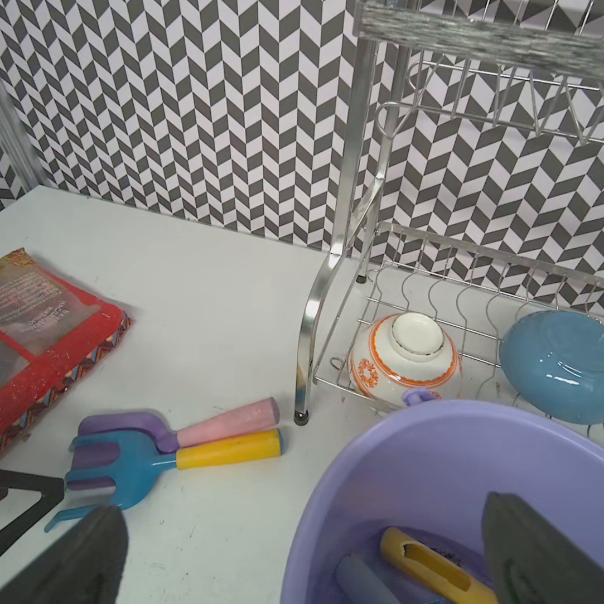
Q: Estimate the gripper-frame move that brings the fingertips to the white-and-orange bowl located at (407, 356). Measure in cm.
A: 11.1 centimetres to the right, then 10.2 centimetres down, then 21.5 centimetres forward
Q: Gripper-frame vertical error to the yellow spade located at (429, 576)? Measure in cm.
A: 20.7 centimetres down
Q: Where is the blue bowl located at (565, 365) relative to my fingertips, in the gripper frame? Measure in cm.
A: 25.9 centimetres to the right, then 11.4 centimetres down, then 22.1 centimetres forward
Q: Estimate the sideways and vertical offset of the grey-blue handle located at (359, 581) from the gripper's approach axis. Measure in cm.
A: 5.8 centimetres to the right, then 21.5 centimetres down
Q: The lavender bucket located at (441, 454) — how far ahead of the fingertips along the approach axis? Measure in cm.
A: 10.1 centimetres
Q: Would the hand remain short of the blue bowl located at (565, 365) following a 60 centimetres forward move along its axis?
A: no
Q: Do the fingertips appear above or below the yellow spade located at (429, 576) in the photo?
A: above
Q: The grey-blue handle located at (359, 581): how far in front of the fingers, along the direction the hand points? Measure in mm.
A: 101 millimetres
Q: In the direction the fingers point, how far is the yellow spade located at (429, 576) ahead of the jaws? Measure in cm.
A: 10.1 centimetres
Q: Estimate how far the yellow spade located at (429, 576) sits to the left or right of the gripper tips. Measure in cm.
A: 10.9 centimetres to the right
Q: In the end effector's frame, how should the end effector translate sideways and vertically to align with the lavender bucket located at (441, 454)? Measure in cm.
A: 9.6 centimetres to the right, then 9.0 centimetres down
